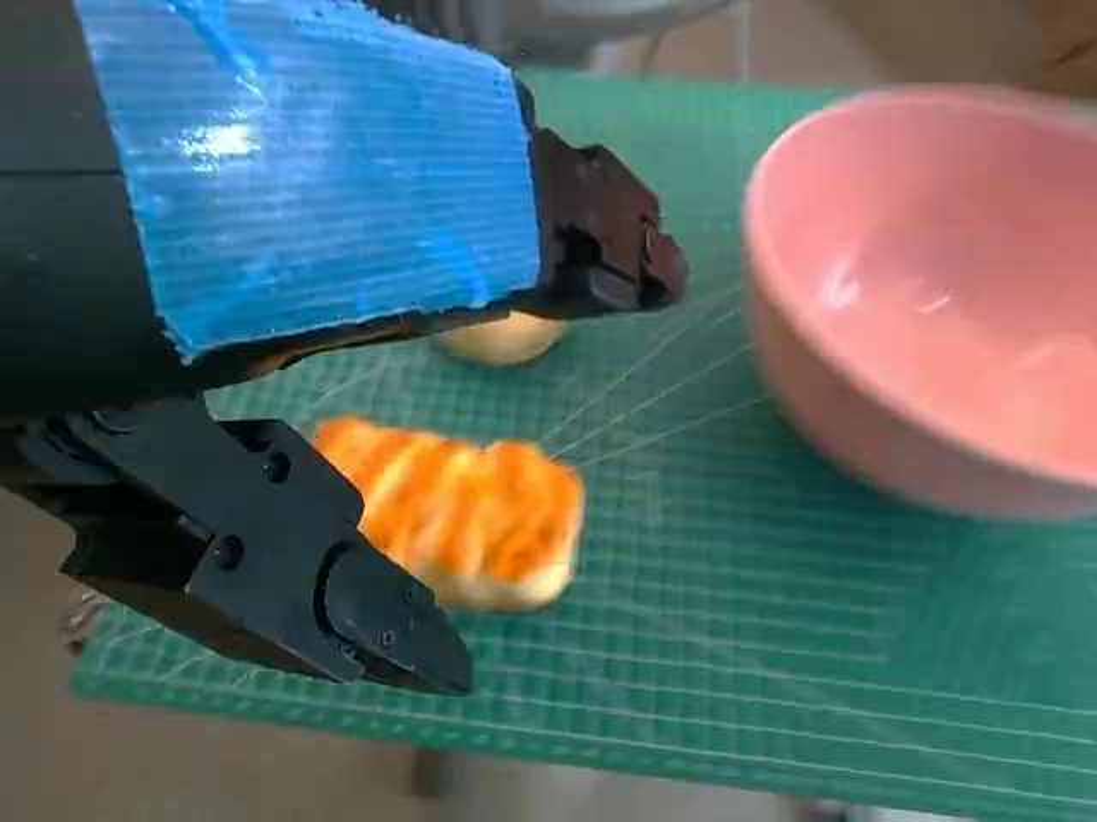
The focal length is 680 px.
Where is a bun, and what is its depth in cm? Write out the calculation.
Location: (499, 338)
Edge pixels: (443, 352), (570, 327)
Size in pixels = sqrt((570 - 443)**2 + (352 - 327)**2) = 129 px
Actual size ~ 6.3 cm
Depth = focal length * actual size / size in pixels = 680 * 6.3 / 129 = 33.2 cm
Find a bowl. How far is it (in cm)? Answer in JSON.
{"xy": [926, 327], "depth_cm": 31.4}
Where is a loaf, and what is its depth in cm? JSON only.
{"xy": [456, 512], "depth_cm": 23.2}
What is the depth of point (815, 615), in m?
0.256
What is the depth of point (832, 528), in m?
0.276
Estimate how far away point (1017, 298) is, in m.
0.305
